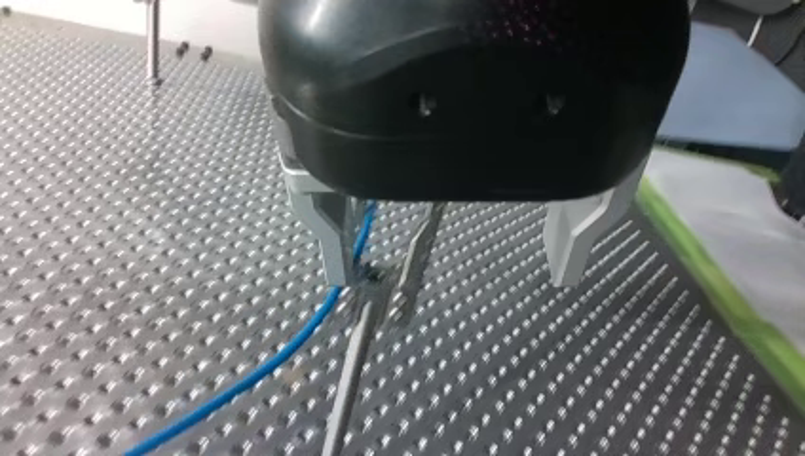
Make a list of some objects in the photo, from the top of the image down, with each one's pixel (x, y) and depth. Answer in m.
metal rod: [150, 19], 0.578 m
black screw: [424, 103], 0.079 m
metal rod: [363, 331], 0.216 m

